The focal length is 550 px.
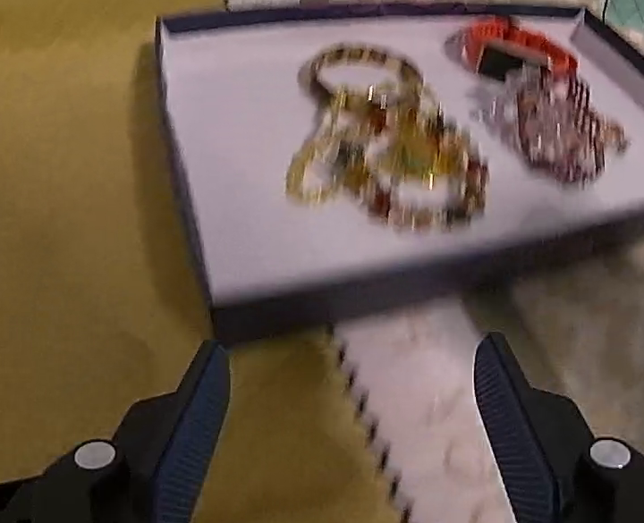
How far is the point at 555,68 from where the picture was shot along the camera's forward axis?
0.282 m

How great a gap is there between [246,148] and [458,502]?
169 millimetres

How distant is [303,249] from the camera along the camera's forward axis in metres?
0.207

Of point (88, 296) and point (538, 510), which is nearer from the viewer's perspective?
point (538, 510)

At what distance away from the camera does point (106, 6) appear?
12.00 inches

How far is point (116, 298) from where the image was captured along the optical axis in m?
0.188

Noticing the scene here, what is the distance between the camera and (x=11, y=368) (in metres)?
0.163

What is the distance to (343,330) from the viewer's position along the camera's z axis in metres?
0.188

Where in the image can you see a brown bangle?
(360, 66)

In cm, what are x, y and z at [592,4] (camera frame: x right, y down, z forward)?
(24.5, -23.0, 41.5)

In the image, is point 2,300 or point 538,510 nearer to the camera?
point 538,510

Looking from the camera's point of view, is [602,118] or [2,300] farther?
[602,118]

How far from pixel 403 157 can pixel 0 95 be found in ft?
0.751

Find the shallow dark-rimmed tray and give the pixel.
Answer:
(204,214)

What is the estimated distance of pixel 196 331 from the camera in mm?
182

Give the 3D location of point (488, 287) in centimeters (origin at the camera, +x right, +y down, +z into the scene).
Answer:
(6.3, 1.0, 20.1)

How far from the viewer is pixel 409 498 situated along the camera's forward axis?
0.496 ft

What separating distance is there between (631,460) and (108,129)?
9.96 inches

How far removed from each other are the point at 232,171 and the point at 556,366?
15.3cm
